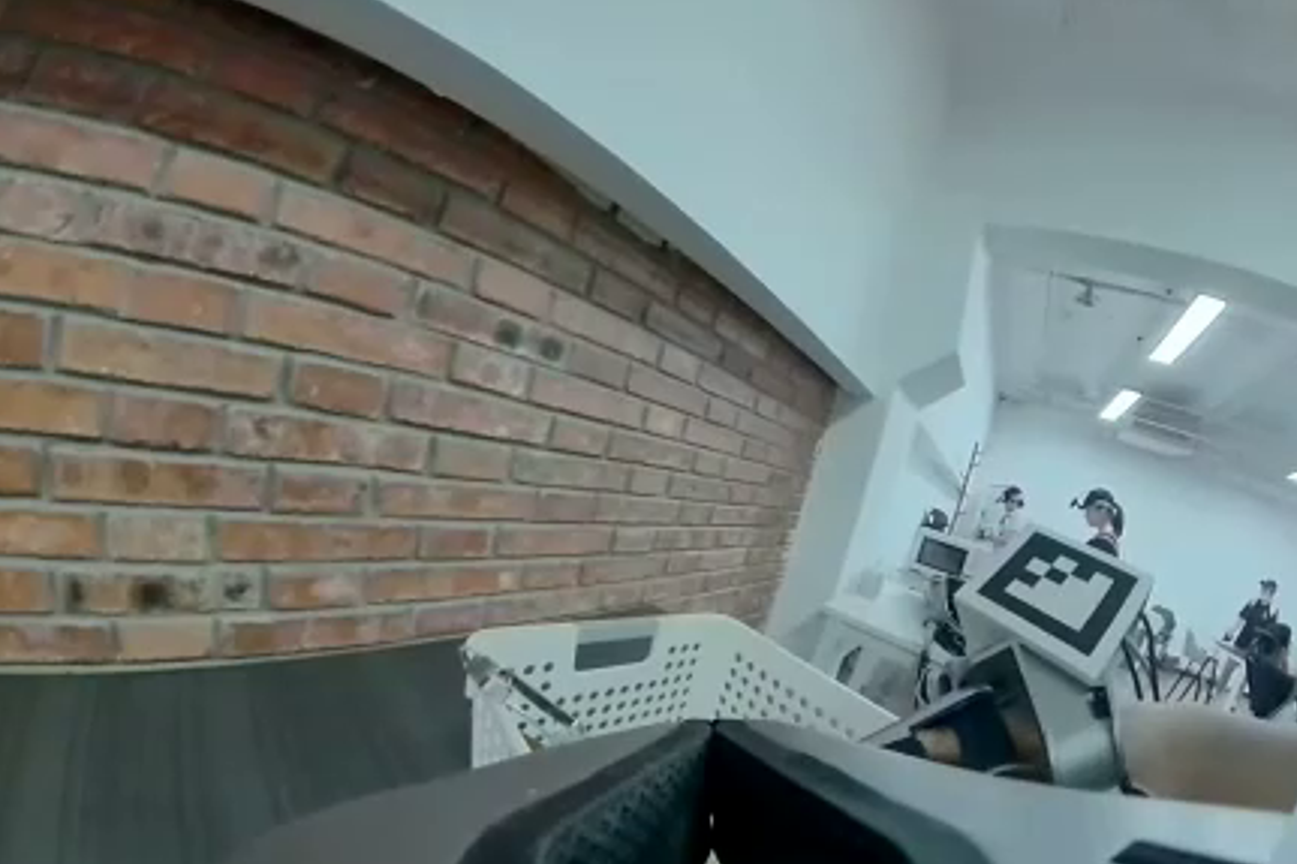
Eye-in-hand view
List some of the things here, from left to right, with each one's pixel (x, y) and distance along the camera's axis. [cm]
1. white plastic basket: [549, 684], 31.6 cm
2. black and white marker board: [1069, 603], 14.8 cm

